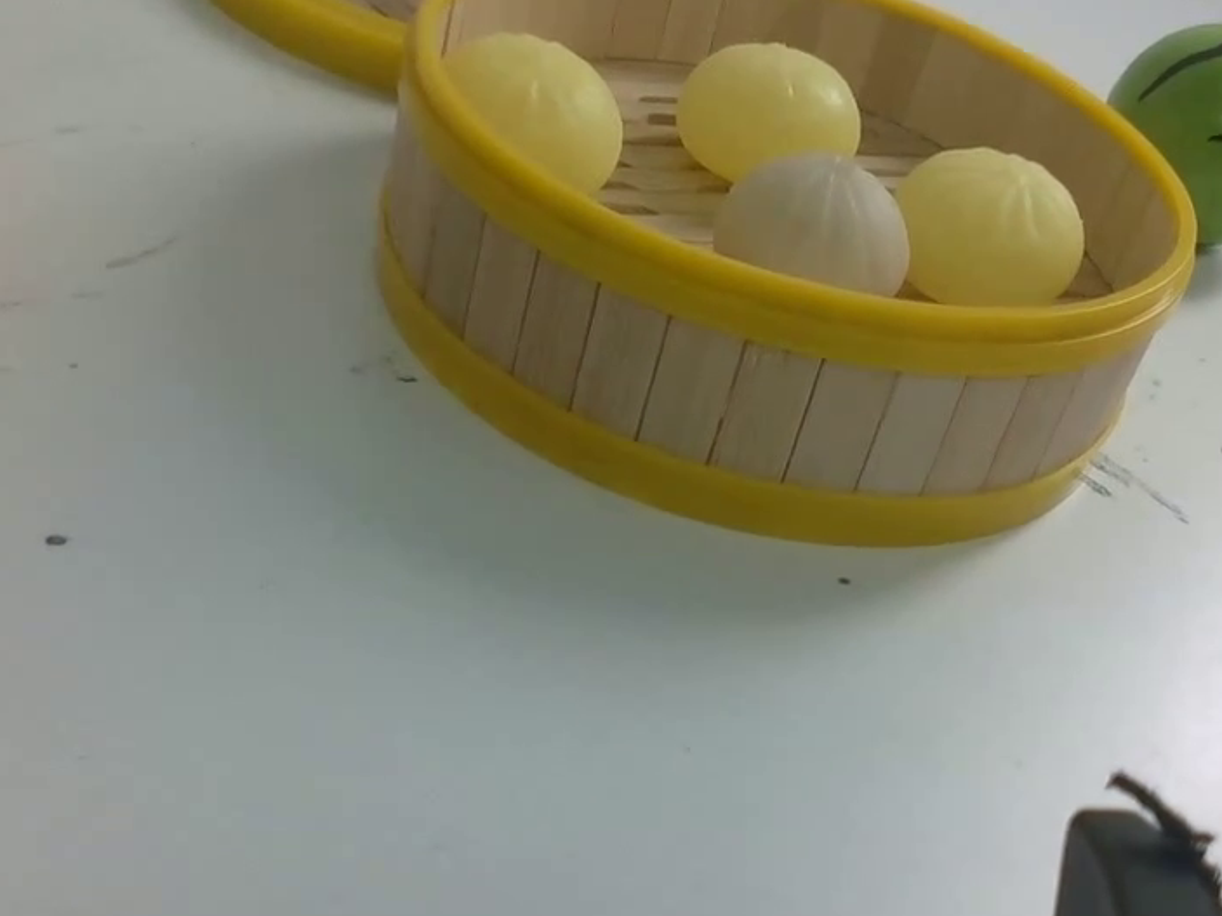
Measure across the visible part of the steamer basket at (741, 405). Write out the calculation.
Actual size ≈ 19.9 cm
Edges: (392, 139), (1145, 354)
Size in the image = √((1145 - 392)² + (354 - 139)²) = 783 px
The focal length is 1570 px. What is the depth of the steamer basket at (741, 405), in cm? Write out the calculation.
Depth = focal length · actual size / size in the image = 1570 · 19.9 / 783 = 39.9 cm
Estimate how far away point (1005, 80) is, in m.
0.505
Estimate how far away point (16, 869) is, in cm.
26.8
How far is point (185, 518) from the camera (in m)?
0.343
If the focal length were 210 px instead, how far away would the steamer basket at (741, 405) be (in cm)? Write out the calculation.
Depth = focal length · actual size / size in the image = 210 · 19.9 / 783 = 5.3 cm
